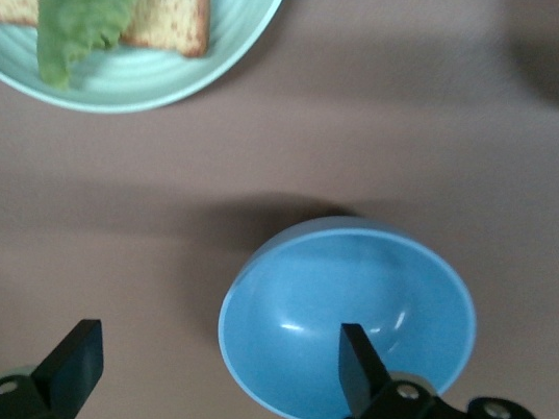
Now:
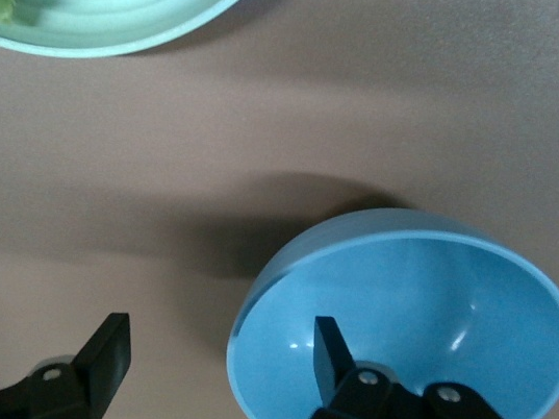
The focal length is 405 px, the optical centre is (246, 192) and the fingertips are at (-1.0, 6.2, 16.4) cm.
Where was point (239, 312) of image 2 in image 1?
[229, 291]
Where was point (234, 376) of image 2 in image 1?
[225, 347]
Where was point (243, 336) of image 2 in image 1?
[231, 313]
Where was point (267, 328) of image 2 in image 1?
[251, 309]
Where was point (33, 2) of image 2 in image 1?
[81, 73]
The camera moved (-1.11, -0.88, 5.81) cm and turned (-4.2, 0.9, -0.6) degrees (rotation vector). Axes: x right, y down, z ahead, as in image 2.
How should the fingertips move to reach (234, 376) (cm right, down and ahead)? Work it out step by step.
Same point in image 1: (225, 347)
Lens distortion: small
Without the rotation = (225, 347) rotated by (4.2, -0.9, 0.6) degrees = (218, 314)
Parallax in y = 314 - 376 = -62 px
Pixels from centre = 314 - 192 = 122 px
Depth = (focal length * move down - pixels from centre * move ahead) / parallax = (405 * (-0.88) - 122 * 5.81) / (-62) = (-356.4 - 708.82) / (-62) = -1065.22 / (-62) = 17.2 cm
Right of the camera = (x - centre x) * depth / focal length = (234 - 246) * 17.2 / 405 = -0.5 cm
Down from the camera = (y - centre y) * depth / focal length = (376 - 192) * 17.2 / 405 = 7.8 cm
From the fingertips = (right, down, depth) - fingertips = (-0.5, 7.8, 17.2) - (-1.0, 6.2, 16.4) = (0.5, 1.6, 0.8) cm
Between the fingers? maybe
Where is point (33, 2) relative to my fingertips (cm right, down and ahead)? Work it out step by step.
Same point in image 1: (81, 73)
Lens distortion: small
Without the rotation = (81, 73) rotated by (4.2, -0.9, 0.6) degrees = (71, 37)
Parallax in x = 71 - 33 = 38 px
Pixels from centre = 71 - 246 = -175 px
Depth = (focal length * move right - pixels from centre * move ahead) / parallax = (405 * (-1.11) - (-175) * 5.81) / 38 = (-449.55 - (-1016.75)) / 38 = 567.2 / 38 = 14.9 cm
Right of the camera = (x - centre x) * depth / focal length = (33 - 246) * 14.9 / 405 = -7.8 cm
Down from the camera = (y - centre y) * depth / focal length = (2 - 192) * 14.9 / 405 = -7.0 cm
From the fingertips = (right, down, depth) - fingertips = (-7.8, -7.0, 14.9) - (-1.0, 6.2, 16.4) = (-6.8, -13.2, -1.5) cm
Between the fingers? no
